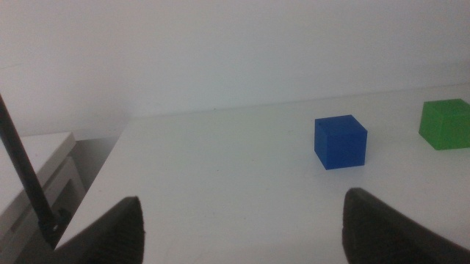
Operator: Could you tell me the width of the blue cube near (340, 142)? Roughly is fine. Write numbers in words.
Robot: seventy millimetres
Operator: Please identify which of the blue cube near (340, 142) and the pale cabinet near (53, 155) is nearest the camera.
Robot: the blue cube
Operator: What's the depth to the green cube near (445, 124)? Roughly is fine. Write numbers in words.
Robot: four hundred thirty-eight millimetres
